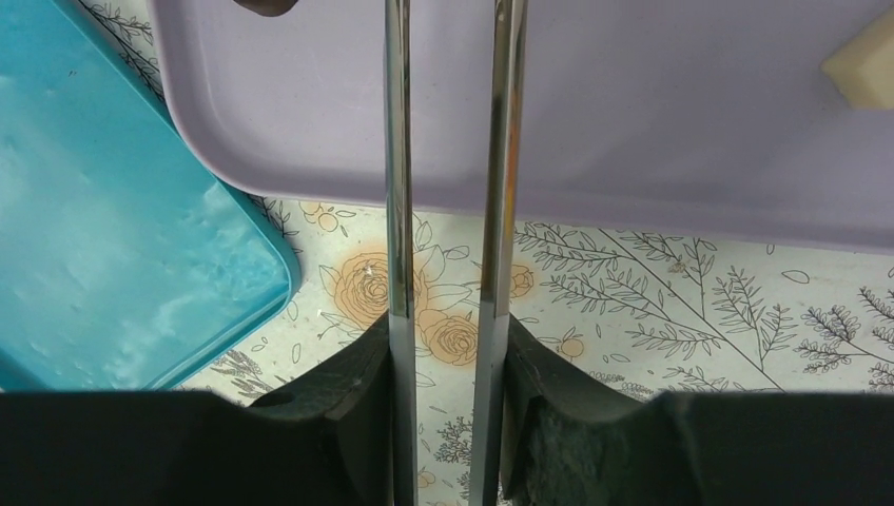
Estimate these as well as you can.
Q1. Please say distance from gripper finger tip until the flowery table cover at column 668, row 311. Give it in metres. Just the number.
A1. 0.10

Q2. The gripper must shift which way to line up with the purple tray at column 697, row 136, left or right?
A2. right

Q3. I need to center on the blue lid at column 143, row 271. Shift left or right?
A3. left

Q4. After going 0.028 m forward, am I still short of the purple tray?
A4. Yep.

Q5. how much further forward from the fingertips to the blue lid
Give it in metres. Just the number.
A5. 0.04

